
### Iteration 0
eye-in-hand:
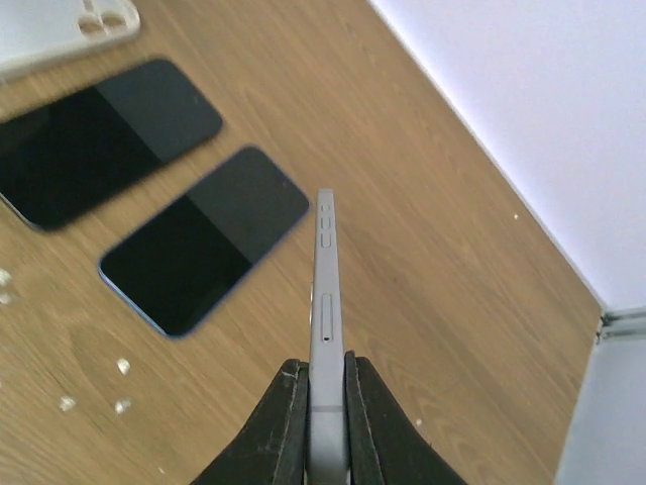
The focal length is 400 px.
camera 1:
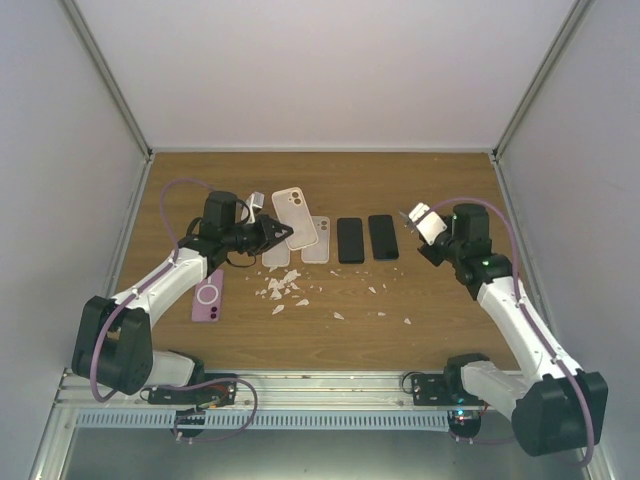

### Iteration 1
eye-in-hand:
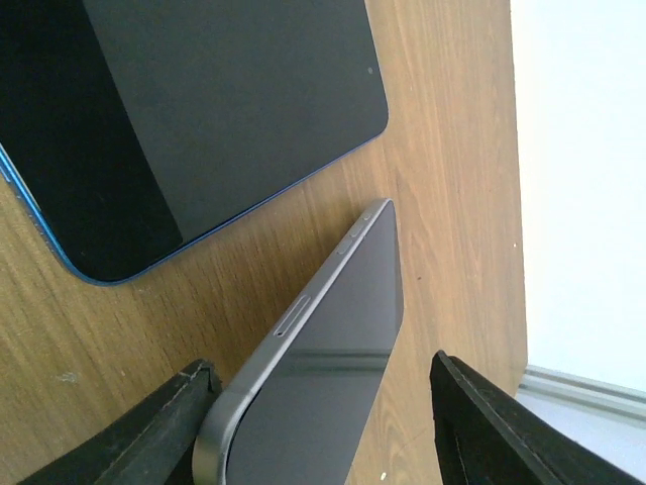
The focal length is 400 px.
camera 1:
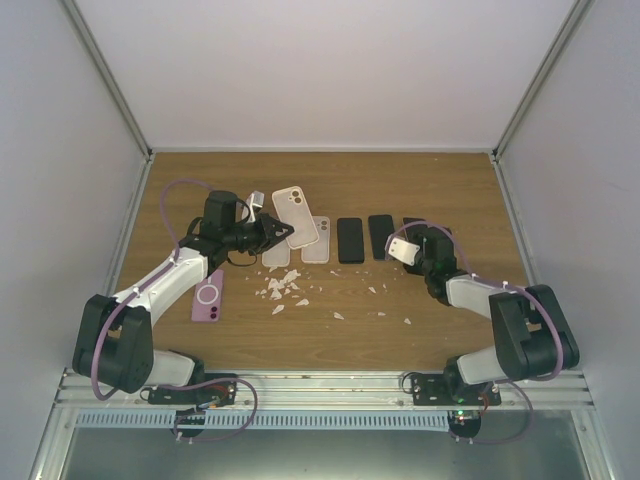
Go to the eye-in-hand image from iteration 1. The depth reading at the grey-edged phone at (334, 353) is 12.8 cm.
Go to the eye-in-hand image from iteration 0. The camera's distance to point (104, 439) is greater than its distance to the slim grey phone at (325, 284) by 9.2 cm.
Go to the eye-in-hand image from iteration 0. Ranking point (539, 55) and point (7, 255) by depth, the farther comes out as point (539, 55).
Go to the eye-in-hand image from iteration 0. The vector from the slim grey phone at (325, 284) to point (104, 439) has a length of 17.8 cm.
